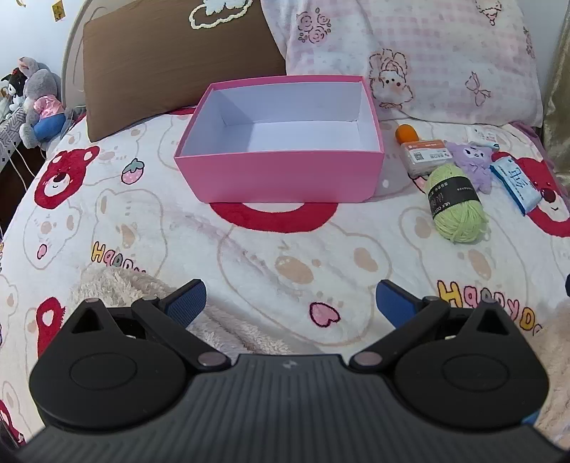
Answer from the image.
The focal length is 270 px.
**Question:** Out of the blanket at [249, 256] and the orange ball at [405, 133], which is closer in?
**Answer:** blanket

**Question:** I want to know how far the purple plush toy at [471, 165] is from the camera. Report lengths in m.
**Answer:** 0.382

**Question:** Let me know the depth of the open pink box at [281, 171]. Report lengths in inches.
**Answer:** 13.9

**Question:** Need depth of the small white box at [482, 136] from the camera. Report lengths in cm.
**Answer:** 42.9

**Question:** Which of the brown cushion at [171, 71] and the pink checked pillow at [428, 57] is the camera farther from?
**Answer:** brown cushion

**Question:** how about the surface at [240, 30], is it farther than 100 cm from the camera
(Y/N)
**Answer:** N.

